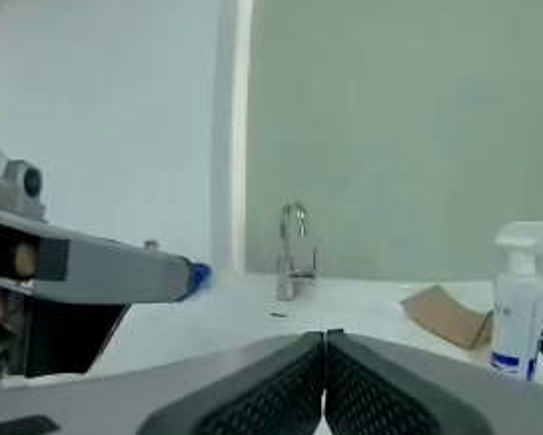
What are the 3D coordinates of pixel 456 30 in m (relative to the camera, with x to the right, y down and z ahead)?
(0.599, -0.621, 0.754)

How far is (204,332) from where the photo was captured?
0.687 m

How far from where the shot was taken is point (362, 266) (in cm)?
93.5

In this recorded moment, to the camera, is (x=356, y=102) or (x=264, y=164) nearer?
(x=356, y=102)

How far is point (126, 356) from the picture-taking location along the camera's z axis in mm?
533

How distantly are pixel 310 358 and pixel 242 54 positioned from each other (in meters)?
1.133

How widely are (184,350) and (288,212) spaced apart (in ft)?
1.244

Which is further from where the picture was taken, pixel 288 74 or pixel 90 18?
pixel 90 18

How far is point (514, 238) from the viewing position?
0.279m

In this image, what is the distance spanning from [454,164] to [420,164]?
4.32 inches

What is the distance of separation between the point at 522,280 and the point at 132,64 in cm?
125.8

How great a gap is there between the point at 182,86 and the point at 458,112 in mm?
900

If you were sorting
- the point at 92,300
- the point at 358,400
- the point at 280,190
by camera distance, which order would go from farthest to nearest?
the point at 280,190 → the point at 92,300 → the point at 358,400

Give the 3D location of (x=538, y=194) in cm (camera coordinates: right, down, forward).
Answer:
(83.3, -5.3, 71.4)

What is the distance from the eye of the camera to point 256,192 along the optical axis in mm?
1049

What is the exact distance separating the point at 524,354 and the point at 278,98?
979mm

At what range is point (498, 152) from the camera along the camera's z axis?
75.1cm

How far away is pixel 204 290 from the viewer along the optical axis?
86.5 centimetres

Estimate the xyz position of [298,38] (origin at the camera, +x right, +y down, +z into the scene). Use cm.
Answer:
(7.9, -63.9, 95.7)

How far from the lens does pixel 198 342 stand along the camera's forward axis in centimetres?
64.5

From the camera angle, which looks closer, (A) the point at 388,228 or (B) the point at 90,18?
(A) the point at 388,228

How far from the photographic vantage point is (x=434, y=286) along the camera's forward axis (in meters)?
0.654

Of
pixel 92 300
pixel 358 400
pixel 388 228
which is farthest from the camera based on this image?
pixel 388 228
